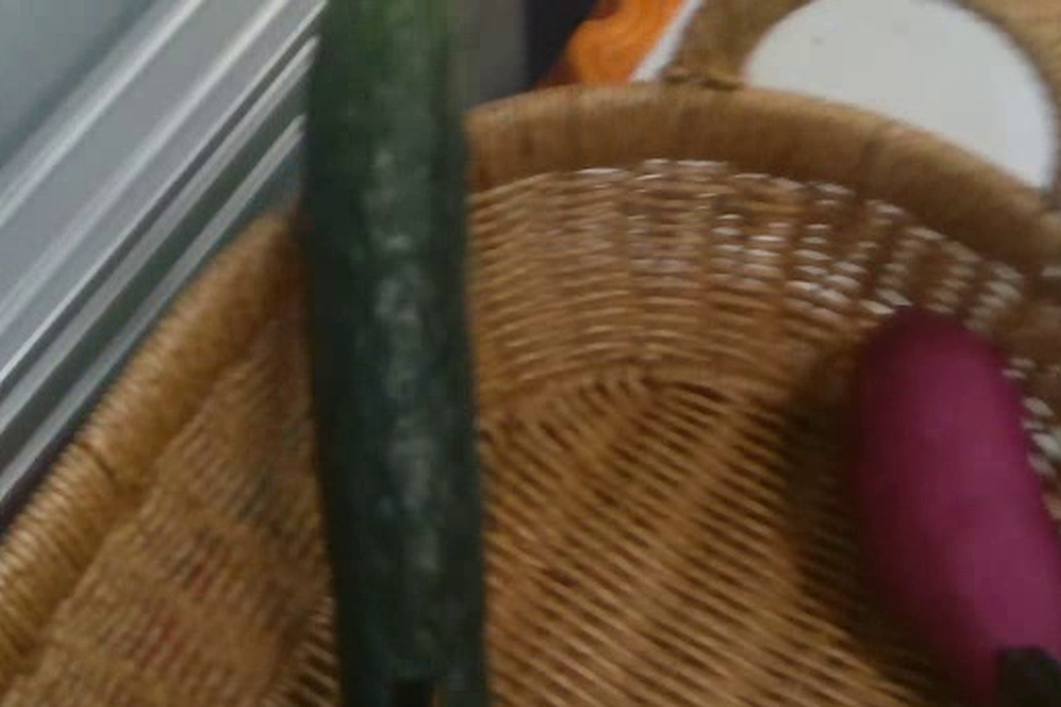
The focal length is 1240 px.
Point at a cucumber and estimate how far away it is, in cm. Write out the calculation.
Pixel: (386, 392)
Endpoints: (317, 425), (474, 416)
Span in the image = √((474 - 317)² + (425 - 416)²) = 157 px
Physical span ≈ 3.4 cm
Depth = focal length · physical span / span in the image = 1240 · 3.4 / 157 = 26.9 cm
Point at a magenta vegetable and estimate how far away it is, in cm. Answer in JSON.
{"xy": [963, 518], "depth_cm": 29.2}
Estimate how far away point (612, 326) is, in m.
0.352
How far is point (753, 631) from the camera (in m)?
0.321
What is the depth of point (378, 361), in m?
0.258
